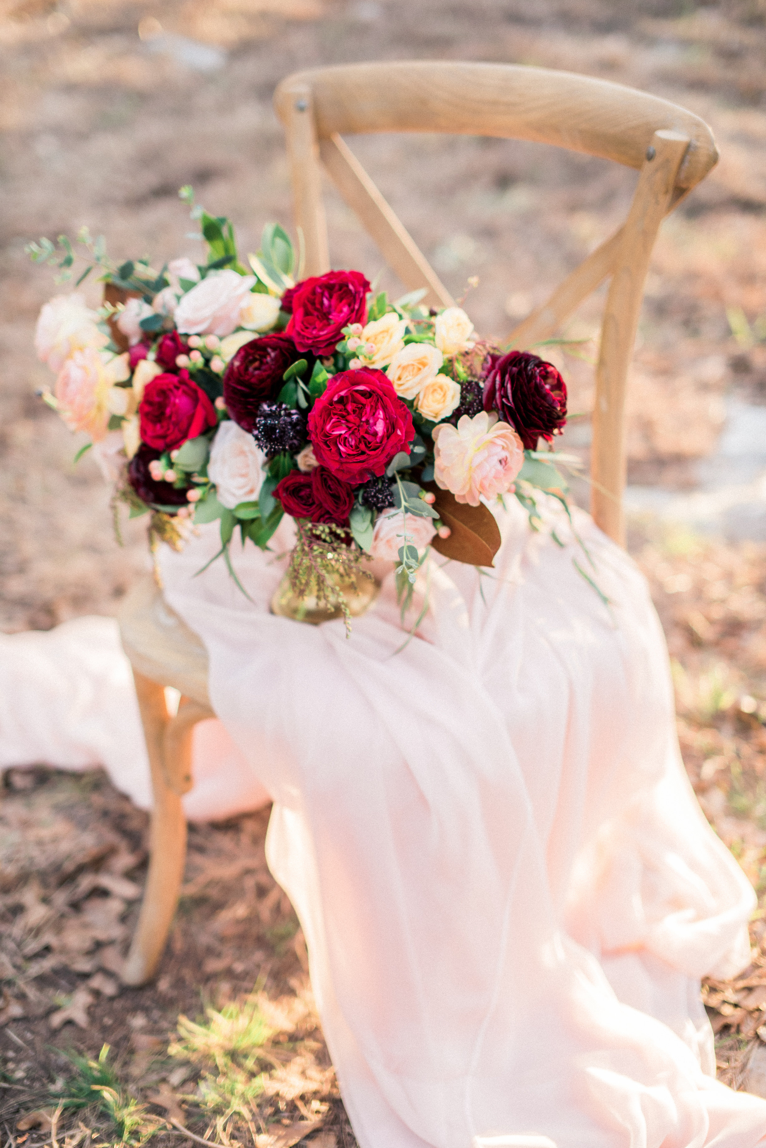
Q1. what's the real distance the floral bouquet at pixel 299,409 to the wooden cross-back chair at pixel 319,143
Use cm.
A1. 39.8 cm

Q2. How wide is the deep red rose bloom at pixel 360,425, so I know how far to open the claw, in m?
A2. 0.082 m

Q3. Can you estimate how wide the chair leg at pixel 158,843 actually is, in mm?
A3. 33 mm

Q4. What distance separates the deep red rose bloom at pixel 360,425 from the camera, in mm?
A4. 862 mm

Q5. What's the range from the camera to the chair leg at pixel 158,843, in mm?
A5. 1163 mm

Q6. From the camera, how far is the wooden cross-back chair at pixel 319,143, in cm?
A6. 118.6 cm

